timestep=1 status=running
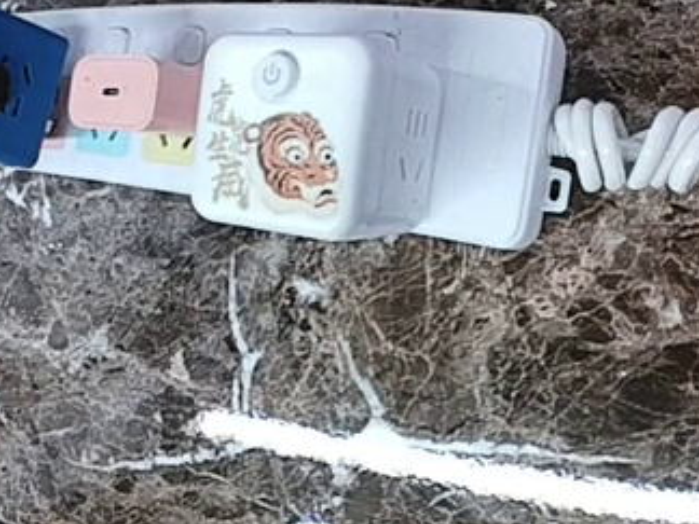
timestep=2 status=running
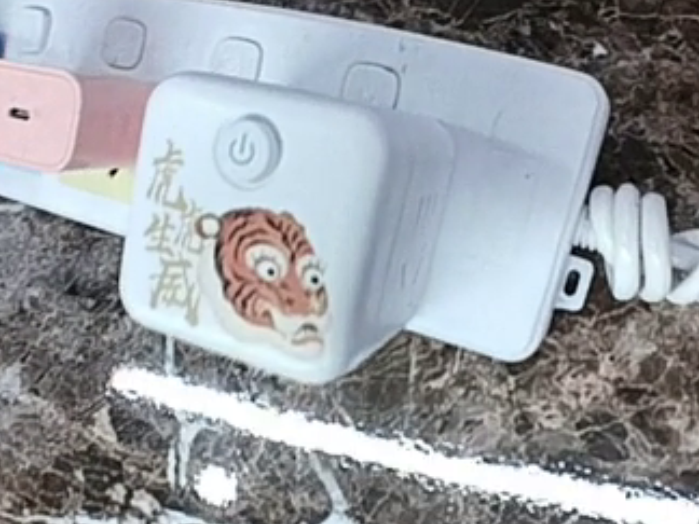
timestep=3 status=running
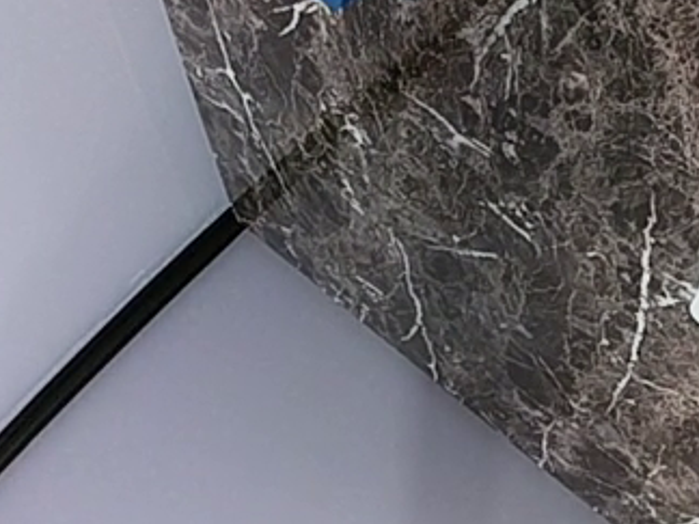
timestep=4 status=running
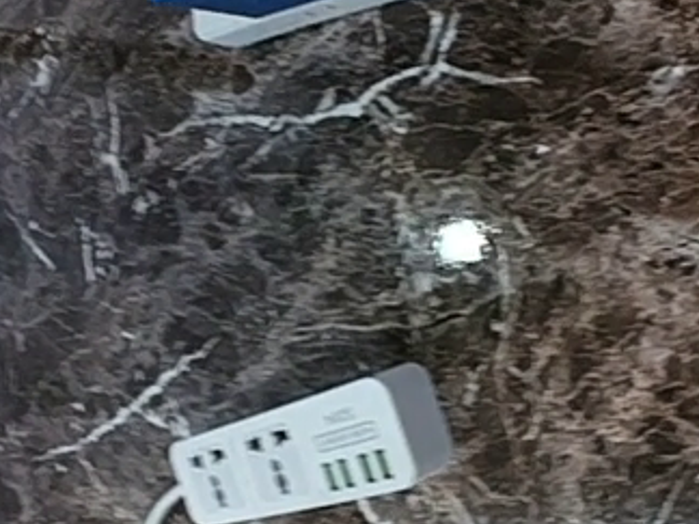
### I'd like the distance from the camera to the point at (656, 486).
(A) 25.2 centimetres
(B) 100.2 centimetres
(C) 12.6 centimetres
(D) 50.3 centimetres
A

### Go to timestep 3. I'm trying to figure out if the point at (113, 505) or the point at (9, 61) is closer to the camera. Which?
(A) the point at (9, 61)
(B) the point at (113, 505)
A

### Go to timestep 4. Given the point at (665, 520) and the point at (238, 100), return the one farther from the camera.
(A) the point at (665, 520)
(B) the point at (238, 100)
B

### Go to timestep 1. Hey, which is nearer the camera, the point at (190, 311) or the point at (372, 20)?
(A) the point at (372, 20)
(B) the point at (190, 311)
A

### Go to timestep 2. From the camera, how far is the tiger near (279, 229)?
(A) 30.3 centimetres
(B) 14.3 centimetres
B

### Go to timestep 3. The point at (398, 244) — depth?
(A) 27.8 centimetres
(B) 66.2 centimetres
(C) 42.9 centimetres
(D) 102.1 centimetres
B

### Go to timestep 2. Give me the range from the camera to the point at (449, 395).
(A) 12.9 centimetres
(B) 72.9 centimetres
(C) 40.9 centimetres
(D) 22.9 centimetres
D

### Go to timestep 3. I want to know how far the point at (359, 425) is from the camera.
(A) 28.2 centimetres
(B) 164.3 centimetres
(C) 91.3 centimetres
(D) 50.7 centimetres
C

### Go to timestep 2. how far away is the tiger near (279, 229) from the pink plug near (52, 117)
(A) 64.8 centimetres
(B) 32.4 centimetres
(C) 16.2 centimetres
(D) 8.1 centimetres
D

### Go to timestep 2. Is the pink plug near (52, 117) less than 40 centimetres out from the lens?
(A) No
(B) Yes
B

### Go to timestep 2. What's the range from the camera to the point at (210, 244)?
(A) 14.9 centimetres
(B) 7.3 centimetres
A

